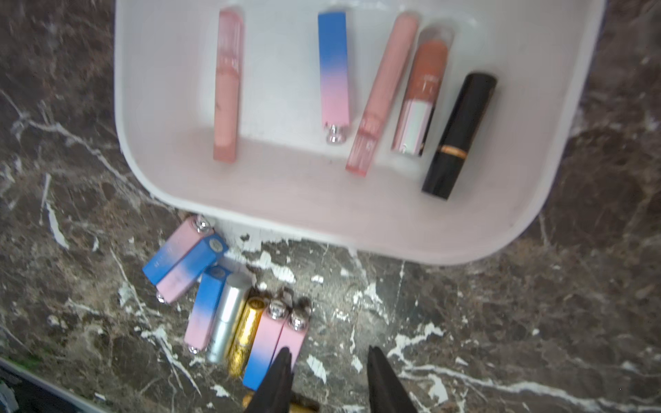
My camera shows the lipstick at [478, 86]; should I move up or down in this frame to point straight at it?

Up

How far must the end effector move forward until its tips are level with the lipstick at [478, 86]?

4.1 inches

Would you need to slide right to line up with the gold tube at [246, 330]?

No

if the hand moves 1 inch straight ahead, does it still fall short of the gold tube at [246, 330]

Yes

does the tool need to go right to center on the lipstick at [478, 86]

Yes

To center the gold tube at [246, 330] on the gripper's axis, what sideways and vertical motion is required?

Left: 2.9 inches, down: 3.8 inches

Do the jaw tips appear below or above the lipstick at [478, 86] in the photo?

Below

